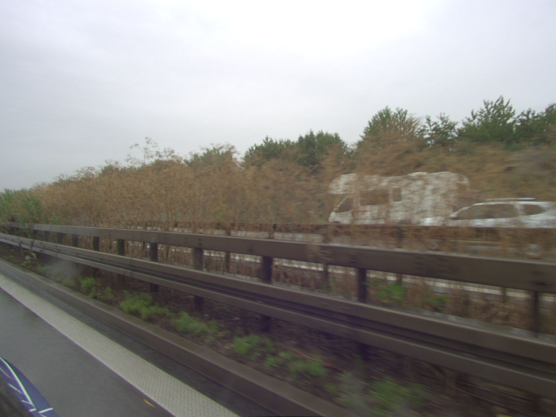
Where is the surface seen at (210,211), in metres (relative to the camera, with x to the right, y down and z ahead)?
(-1.23, 0.05, 6.38)

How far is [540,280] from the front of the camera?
207 cm

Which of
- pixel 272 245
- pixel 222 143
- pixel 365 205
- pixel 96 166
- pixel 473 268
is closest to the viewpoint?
pixel 473 268

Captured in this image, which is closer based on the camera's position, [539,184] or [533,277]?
[533,277]

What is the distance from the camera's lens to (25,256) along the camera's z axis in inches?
441

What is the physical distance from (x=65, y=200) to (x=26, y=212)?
316cm

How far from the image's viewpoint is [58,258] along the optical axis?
10950 mm

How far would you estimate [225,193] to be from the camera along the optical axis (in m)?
6.16

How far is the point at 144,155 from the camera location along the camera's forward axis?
890cm

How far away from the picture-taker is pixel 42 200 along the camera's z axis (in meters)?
11.9

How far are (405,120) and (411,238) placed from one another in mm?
1158

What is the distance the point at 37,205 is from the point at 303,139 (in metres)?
33.8

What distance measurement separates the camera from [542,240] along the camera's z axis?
2.43 meters

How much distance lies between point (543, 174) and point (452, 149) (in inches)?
1143

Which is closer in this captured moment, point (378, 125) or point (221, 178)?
point (378, 125)

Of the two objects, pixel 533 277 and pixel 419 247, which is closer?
pixel 533 277

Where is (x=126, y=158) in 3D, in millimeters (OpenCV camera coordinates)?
(-3609, -1164, 8448)

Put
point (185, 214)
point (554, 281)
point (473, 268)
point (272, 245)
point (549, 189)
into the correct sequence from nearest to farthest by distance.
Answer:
point (554, 281) → point (473, 268) → point (549, 189) → point (272, 245) → point (185, 214)

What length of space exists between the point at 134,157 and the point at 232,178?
3.52 m

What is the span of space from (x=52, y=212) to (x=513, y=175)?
13.2 meters

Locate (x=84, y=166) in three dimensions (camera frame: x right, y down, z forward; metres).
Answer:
(-5.30, -1.13, 9.74)

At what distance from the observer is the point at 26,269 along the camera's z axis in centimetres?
917

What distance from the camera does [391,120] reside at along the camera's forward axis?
327cm
